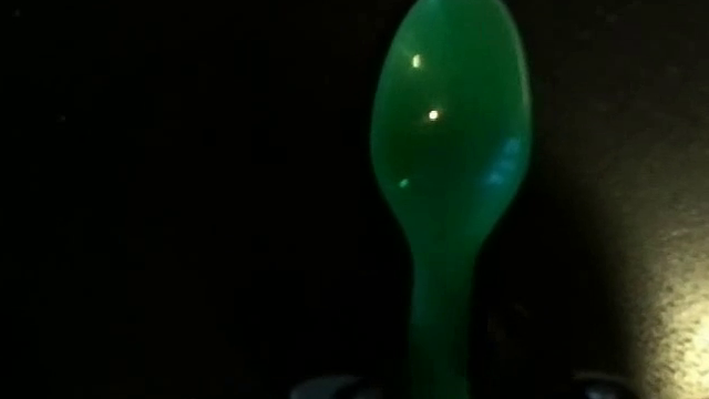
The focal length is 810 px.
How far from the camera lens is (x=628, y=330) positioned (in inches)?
6.85

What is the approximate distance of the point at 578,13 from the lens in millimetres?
182

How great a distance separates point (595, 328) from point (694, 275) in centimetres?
2.3

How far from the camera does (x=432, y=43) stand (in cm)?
16.3

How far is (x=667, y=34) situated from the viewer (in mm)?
181

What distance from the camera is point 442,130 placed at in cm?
16.0

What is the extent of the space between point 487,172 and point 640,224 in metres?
0.04

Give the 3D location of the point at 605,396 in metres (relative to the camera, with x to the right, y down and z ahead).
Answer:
(0.039, 0.031, 0.128)

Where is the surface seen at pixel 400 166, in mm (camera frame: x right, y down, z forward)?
(9, -6, 162)

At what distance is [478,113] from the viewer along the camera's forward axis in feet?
0.53

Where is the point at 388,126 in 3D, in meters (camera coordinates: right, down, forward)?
(0.006, -0.014, 0.163)

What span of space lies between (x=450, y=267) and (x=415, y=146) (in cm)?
2.5

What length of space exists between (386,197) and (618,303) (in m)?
0.06

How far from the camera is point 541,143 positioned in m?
0.18

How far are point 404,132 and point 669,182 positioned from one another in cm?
5.9

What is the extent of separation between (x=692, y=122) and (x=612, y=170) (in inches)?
0.75

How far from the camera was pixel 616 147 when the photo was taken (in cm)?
17.9

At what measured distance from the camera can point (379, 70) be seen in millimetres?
182

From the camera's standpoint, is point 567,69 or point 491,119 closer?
point 491,119

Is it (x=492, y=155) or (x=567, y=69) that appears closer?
(x=492, y=155)
